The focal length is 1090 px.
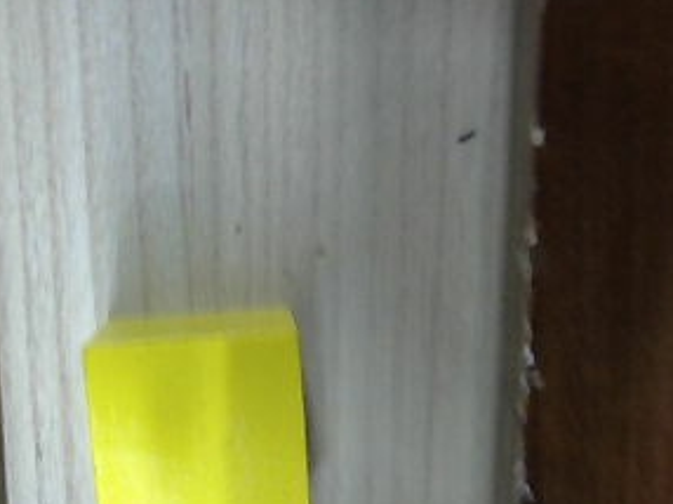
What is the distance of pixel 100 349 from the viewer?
23.9cm

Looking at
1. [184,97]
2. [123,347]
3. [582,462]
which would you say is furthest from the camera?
[184,97]

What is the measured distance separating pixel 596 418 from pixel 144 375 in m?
0.10

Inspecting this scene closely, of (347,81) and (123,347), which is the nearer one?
(123,347)

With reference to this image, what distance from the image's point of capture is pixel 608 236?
0.21 meters

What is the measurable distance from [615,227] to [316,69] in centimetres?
10.7

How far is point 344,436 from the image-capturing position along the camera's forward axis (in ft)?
0.98

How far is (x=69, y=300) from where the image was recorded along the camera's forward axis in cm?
28.7

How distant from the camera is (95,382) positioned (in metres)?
0.24

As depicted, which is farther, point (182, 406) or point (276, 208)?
point (276, 208)

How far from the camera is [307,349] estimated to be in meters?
0.29

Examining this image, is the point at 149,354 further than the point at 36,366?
No

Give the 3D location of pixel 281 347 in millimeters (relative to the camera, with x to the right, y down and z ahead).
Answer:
(-12, 21, 244)

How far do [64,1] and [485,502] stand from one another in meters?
0.18

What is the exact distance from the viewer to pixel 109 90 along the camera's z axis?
284mm

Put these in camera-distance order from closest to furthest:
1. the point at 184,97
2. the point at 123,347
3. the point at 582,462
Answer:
the point at 582,462
the point at 123,347
the point at 184,97

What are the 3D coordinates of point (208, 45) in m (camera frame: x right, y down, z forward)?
(-0.033, -0.053, 0.286)

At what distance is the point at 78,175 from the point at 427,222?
9.3 cm

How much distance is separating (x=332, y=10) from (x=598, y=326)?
0.12 m

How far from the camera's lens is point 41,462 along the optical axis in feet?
0.95

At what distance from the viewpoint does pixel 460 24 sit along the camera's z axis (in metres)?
0.29

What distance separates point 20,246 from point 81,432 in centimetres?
5.3

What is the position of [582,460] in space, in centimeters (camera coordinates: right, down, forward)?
(4.7, 4.0, 21.2)
